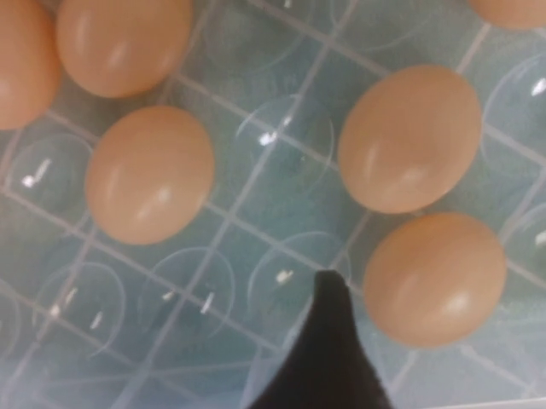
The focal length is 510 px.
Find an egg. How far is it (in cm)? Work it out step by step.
Location: (434, 277)
Opposite edges: (383, 331), (487, 228)
Apparent size = √((487 - 383)² + (331 - 228)²) = 146 px
Physical size ≈ 4.9 cm
Depth = focal length · physical size / apparent size = 510 · 4.9 / 146 = 17.1 cm
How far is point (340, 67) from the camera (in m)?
0.197
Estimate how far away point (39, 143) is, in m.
0.217
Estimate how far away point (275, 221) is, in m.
0.211
